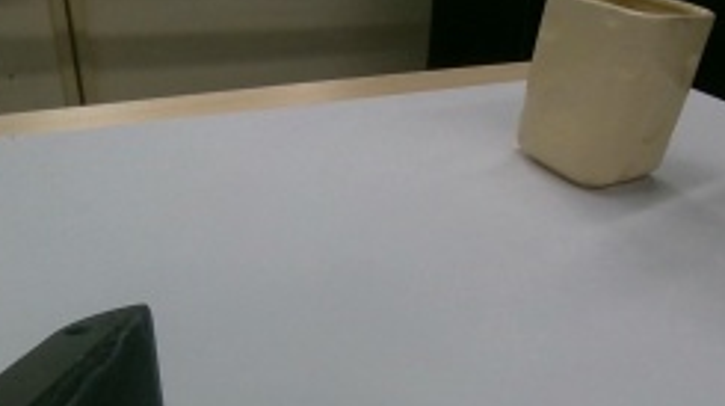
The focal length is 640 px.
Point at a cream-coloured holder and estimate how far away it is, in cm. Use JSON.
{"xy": [611, 78], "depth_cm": 37.1}
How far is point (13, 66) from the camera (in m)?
1.304
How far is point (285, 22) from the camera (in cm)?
162.6
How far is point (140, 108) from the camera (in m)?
0.492
